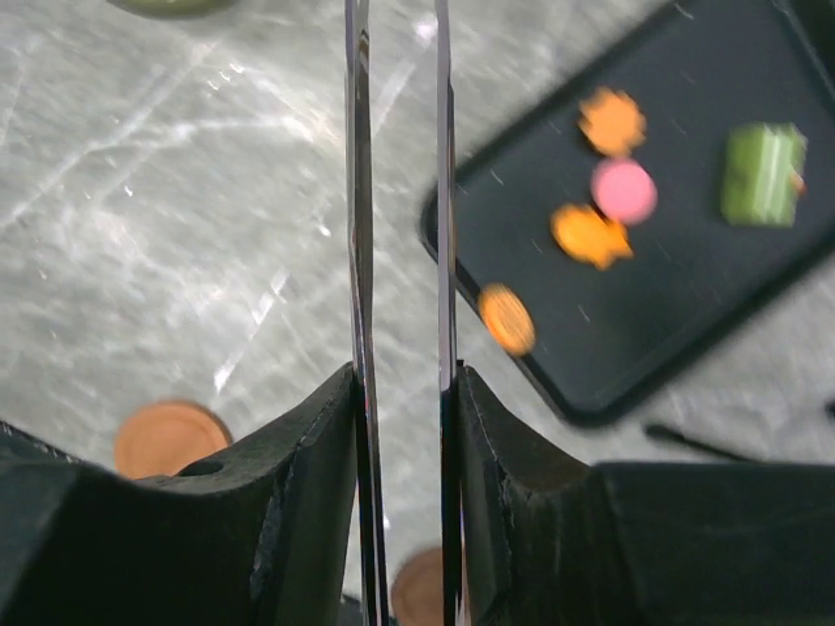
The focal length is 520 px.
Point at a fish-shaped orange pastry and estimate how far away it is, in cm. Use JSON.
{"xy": [590, 238], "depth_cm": 38.3}
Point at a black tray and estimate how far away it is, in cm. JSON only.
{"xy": [709, 65], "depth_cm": 38.7}
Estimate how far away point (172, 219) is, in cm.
37.5
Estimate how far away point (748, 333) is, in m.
0.42
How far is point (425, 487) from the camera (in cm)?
42.6
